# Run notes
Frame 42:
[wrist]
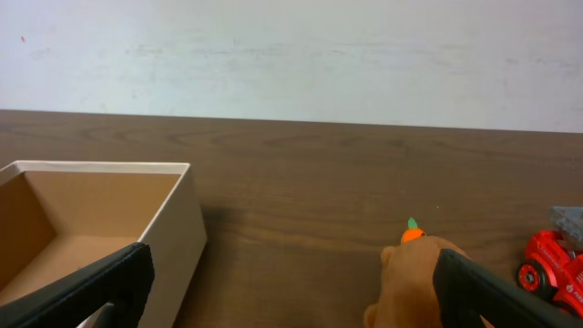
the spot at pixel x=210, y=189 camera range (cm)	41.9
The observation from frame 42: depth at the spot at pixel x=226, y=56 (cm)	57.2
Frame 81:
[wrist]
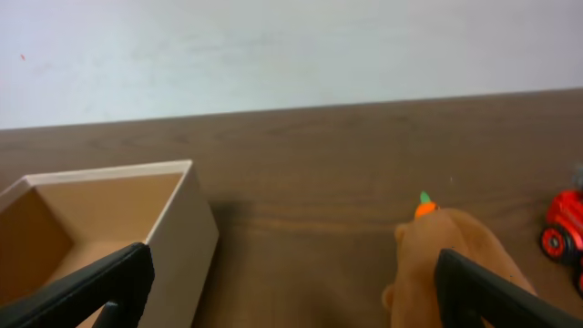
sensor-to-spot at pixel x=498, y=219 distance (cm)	30.0
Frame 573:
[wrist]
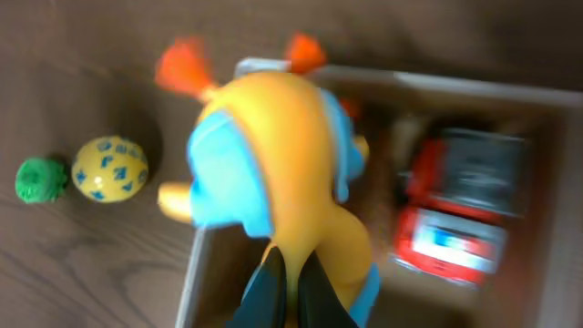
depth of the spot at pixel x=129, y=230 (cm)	32.1
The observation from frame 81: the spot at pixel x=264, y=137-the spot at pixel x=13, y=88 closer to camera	spot at pixel x=264, y=137
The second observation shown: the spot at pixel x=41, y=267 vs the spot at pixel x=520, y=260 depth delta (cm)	4.2
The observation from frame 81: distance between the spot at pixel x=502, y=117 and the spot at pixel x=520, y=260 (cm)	29.9
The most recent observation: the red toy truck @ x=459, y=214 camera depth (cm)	18.0
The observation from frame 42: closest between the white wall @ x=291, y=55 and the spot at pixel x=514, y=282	spot at pixel x=514, y=282
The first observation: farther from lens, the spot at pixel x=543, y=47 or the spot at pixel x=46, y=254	spot at pixel x=543, y=47
